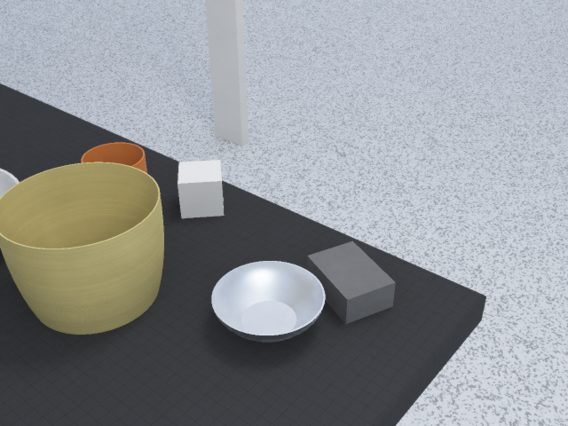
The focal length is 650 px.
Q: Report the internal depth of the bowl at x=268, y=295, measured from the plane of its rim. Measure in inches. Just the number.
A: 0.9
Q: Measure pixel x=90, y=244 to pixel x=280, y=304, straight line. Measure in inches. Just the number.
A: 6.1
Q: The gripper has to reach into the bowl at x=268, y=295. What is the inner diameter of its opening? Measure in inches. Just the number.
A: 3.2
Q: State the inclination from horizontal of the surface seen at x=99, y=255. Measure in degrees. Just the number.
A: 89
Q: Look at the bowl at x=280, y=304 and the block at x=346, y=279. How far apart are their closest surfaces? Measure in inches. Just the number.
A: 0.3
